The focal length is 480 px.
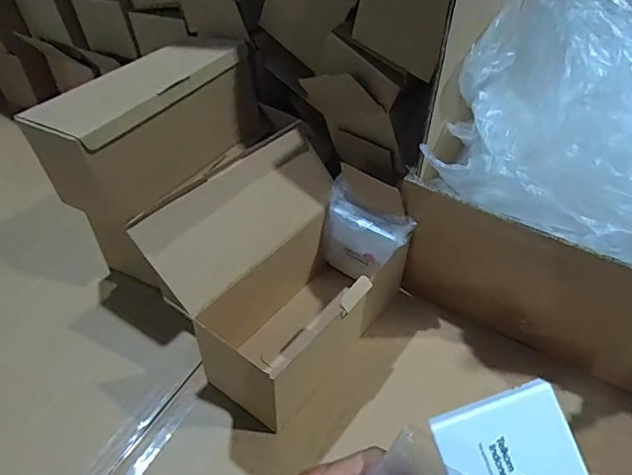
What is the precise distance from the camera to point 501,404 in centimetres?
31.7

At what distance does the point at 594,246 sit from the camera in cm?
39.0

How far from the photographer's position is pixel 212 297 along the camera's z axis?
42.3 cm

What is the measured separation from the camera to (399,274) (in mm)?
518

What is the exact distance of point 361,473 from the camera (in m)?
0.352

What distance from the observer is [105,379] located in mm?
470

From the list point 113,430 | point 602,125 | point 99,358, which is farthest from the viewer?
point 99,358

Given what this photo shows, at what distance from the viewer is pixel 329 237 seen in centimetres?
54.1

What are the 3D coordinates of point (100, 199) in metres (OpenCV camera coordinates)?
(-0.222, -0.039, 0.520)

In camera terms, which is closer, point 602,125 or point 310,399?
point 602,125

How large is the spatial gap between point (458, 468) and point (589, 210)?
250 mm

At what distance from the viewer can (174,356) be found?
491mm

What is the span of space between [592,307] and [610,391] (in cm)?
11.2

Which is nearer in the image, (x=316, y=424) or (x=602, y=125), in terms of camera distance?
(x=602, y=125)

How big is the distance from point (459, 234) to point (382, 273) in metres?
0.085

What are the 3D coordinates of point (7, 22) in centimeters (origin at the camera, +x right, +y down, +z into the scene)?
(-44.7, -31.2, 73.8)

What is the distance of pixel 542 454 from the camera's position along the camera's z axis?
309 mm

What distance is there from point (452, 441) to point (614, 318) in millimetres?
212

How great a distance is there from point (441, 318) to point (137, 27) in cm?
53.2

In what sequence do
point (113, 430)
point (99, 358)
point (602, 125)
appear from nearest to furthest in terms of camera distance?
point (602, 125)
point (113, 430)
point (99, 358)

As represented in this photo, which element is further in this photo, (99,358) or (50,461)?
(99,358)

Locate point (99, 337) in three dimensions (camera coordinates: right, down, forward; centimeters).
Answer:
(-21.6, 10.1, 50.3)

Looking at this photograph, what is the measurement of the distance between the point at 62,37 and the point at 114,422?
54.5cm
